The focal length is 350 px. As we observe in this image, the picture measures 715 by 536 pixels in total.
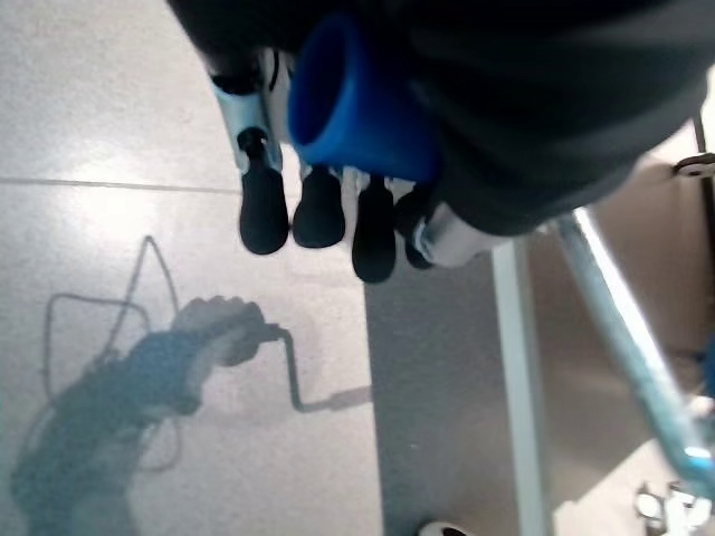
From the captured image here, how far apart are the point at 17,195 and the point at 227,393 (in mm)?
285

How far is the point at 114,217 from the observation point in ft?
1.23

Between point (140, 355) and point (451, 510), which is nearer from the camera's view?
point (140, 355)

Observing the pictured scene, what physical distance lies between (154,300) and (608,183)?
42.2 cm

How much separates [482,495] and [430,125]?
0.68 metres

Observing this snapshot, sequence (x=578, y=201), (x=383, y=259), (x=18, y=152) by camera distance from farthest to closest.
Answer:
(x=18, y=152)
(x=383, y=259)
(x=578, y=201)

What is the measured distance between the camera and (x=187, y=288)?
0.40 meters

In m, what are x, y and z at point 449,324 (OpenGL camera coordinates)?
(0.149, -0.063, -0.608)

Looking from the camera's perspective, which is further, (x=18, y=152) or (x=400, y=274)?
(x=400, y=274)

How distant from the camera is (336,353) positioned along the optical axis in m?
0.49

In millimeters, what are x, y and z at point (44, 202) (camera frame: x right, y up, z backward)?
(-315, 85, -344)

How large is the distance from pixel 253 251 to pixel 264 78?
56 millimetres

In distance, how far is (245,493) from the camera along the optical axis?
16.16 inches

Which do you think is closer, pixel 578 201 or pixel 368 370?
pixel 578 201

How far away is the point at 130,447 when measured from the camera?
14.17 inches

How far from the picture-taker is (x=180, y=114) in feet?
1.37

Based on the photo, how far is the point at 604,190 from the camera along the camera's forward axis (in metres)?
0.07

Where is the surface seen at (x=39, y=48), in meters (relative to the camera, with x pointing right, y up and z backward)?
(-0.334, 0.248, -0.353)

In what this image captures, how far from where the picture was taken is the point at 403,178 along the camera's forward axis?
0.10 m

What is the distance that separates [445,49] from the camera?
5.5 cm

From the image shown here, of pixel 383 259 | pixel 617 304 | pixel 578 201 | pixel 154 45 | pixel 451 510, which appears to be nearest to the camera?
pixel 578 201

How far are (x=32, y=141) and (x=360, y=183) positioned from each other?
39.9 centimetres

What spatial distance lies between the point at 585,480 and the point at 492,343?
17.66 inches
